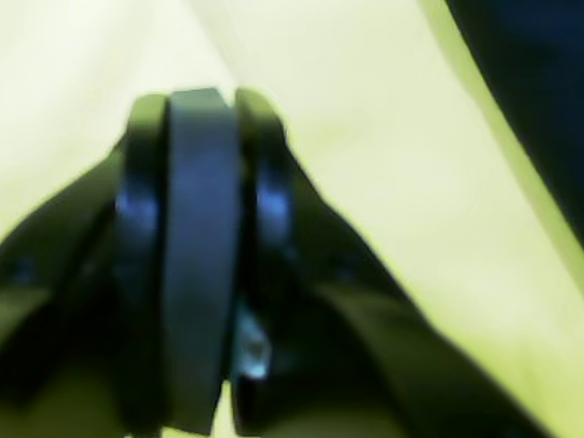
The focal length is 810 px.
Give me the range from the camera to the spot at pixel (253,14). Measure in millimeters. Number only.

184

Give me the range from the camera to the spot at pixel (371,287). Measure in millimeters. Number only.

87

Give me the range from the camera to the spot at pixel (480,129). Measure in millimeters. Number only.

192

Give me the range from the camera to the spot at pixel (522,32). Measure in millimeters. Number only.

195

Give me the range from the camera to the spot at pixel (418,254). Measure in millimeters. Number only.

182

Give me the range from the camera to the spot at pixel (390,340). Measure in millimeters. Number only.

77

